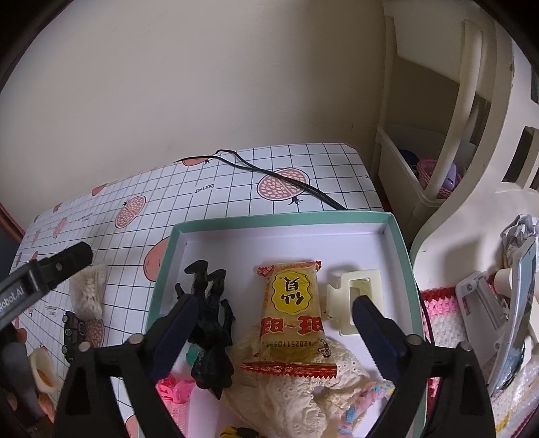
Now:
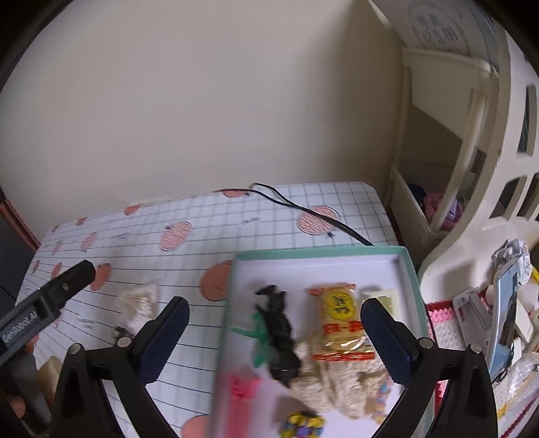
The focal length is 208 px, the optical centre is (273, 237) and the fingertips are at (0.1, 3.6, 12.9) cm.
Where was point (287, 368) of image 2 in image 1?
[216, 374]
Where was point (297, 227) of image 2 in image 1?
[256, 192]
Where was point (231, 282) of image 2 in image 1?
[164, 258]
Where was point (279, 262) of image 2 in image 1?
[226, 232]
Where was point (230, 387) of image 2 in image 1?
[158, 388]
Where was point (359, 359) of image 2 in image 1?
[311, 375]
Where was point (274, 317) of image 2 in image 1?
[205, 304]
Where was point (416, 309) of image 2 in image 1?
[407, 298]
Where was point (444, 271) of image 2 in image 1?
[444, 248]
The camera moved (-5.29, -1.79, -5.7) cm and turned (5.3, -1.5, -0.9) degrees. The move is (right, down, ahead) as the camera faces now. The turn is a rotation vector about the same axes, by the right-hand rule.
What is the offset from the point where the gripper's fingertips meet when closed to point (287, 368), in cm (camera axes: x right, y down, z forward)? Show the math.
Match in image 1: (216, 374)
Lens distortion: too large to triangulate
Depth by eye ≈ 16.6 cm
Right of the camera ≈ 1.4 cm
Down from the camera ≈ 12.3 cm
Offset = (right, down, depth) − fingertips = (1.4, 12.3, 16.6) − (0.1, 3.6, 12.9) = (1.3, 8.7, 3.7) cm
Between the fingers? no
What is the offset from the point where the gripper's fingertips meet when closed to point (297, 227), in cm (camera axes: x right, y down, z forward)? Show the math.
Match in image 1: (256, 192)
Lens distortion: small
With the camera's turn undone = (256, 192) rotated by (-5.3, 1.5, 0.9) degrees = (262, 212)
Parallax in x = 262 − 297 = -35 px
Pixels from centre = 262 − 273 = -11 px
Depth = (focal length × move right − pixels from centre × move ahead) / parallax = (208 × (-5.29) − (-11) × (-5.7)) / (-35) = (-1100.32 − 62.7) / (-35) = -1163.02 / (-35) = 33.2 cm
Right of the camera = (x − centre x) × depth / focal length = (297 − 273) × 33.2 / 208 = 3.8 cm
Down from the camera = (y − centre y) × depth / focal length = (227 − 237) × 33.2 / 208 = -1.6 cm
Offset = (right, down, depth) − fingertips = (3.8, -1.6, 33.2) − (0.1, 3.6, 12.9) = (3.7, -5.2, 20.3) cm
Between the fingers? no
